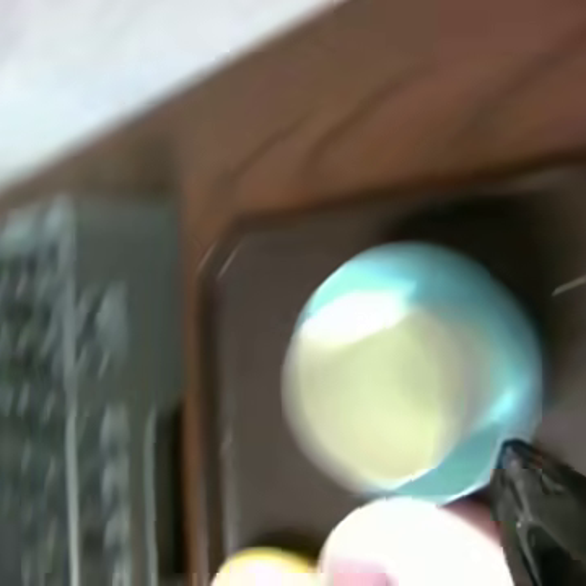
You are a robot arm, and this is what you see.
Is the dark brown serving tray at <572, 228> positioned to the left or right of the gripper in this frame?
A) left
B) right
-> B
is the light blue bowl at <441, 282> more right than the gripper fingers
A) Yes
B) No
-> A
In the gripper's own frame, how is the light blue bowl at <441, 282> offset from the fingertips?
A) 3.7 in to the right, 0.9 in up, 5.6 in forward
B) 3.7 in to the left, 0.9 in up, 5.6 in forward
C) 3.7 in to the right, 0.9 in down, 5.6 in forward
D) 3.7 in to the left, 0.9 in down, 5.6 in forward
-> C
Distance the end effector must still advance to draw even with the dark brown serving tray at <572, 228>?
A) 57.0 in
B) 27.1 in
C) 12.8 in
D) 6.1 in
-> D
